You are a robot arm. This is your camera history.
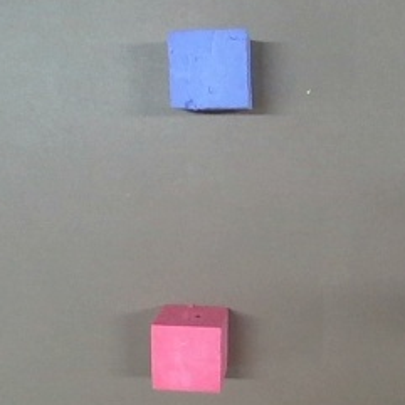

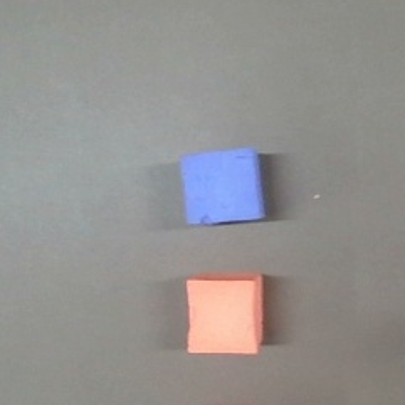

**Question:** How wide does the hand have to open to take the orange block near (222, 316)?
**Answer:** 6.3 cm

